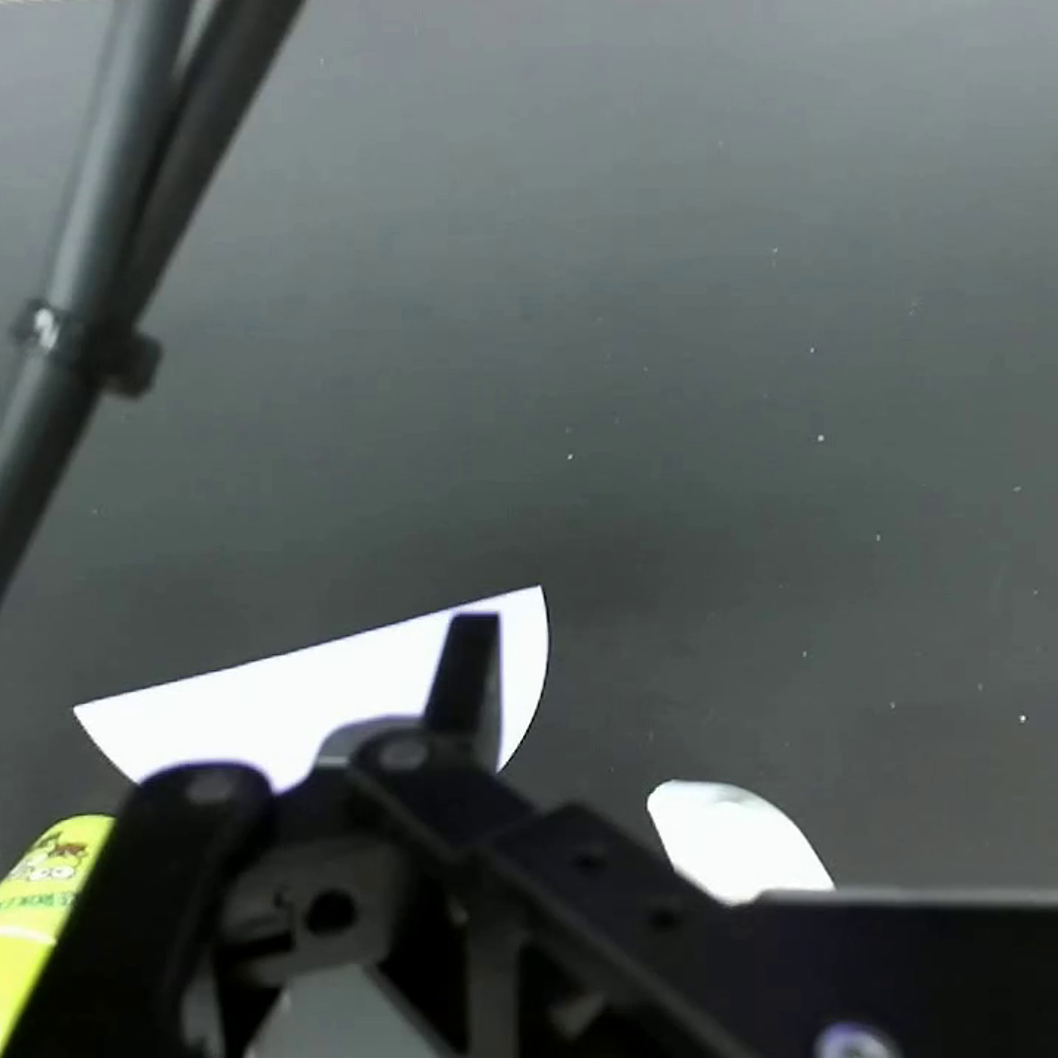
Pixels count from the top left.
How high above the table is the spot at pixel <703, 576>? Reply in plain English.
Its height is 0.0 centimetres.

